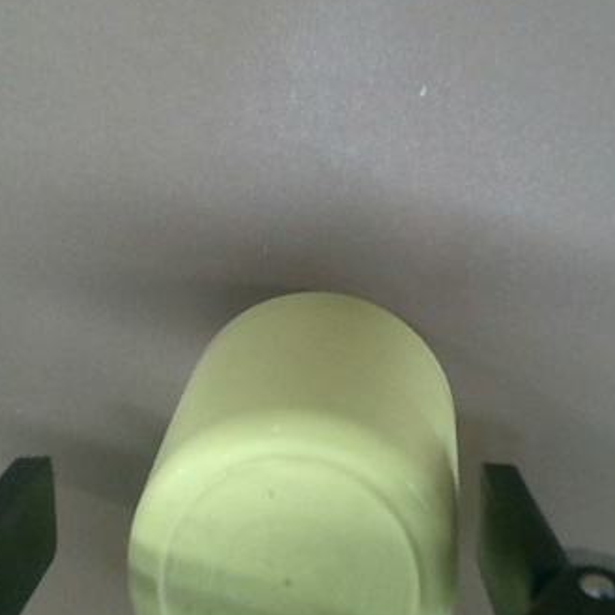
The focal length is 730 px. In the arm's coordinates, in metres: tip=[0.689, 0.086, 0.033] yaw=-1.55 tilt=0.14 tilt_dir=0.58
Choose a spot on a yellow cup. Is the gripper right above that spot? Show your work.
Yellow cup: at (292, 541)
Where the gripper would land: (273, 481)
Gap right in the picture ≈ 0.009 m
Gap up in the picture ≈ 0.007 m, after correcting for the viewing angle (in raw pixels, the point is below the landing spot)
Picture right, in the arm's axes = (cos(yaw), sin(yaw)) = (cos(-1.55), sin(-1.55)) = (0.021, -1.000)
Picture up, in the arm's axes = (-sin(yaw), cos(yaw)) = (1.000, 0.021)
Move = gap right × picture right + gap up × picture up = 0.009 × (0.021, -1.000) + 0.007 × (1.000, 0.021) = (0.007, -0.009) m
New position = tip + move = (0.689, 0.086) + (0.007, -0.009) = (0.696, 0.077) m
Distance to move = √(0.007² + (-0.009)²) = 0.011 m
Lined up (within 0.02 m)? 0.011 < 0.02, so yes
